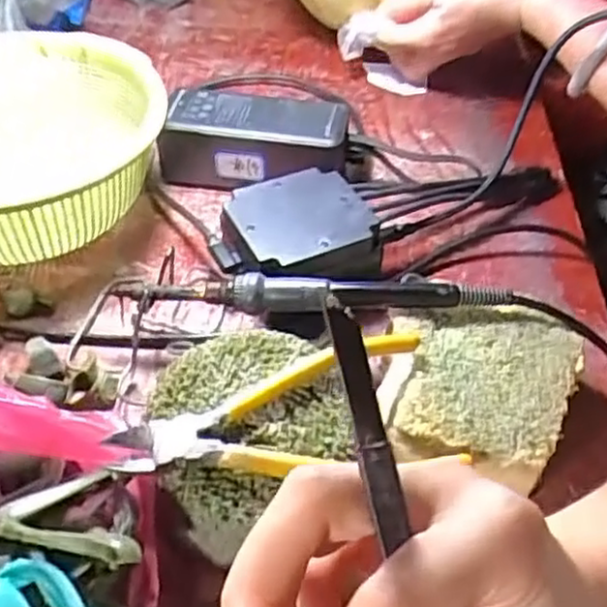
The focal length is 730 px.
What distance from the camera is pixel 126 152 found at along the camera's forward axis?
52.3 centimetres

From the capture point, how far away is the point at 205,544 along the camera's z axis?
32.5 cm

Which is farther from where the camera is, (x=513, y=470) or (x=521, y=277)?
(x=521, y=277)

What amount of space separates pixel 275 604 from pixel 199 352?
0.199 meters

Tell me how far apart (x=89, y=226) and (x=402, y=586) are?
13.49 inches

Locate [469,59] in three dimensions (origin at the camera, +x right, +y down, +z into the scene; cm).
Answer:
(13.1, -19.3, 57.6)

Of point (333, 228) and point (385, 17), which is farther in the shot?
point (385, 17)

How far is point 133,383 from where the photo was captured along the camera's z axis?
409 mm

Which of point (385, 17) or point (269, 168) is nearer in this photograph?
point (269, 168)

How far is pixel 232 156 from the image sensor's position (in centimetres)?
50.4

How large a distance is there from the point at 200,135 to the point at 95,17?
1.029 feet

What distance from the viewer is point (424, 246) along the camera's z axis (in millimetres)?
486

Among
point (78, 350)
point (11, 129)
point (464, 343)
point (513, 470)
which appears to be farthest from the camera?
point (11, 129)

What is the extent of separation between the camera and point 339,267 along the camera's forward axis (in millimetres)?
428

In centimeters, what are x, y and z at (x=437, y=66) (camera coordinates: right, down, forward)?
(10.9, -19.3, 59.2)

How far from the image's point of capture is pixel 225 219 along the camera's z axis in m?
0.448

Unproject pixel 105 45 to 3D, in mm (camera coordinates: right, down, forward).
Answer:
(-138, -179, 507)

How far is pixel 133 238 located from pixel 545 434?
29.2cm

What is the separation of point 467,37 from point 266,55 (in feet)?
0.626

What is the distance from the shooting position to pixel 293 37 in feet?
2.200

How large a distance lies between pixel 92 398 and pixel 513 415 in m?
0.214

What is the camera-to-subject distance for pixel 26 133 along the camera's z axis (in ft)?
1.801

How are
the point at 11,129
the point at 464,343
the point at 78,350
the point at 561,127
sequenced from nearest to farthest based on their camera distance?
1. the point at 464,343
2. the point at 78,350
3. the point at 11,129
4. the point at 561,127
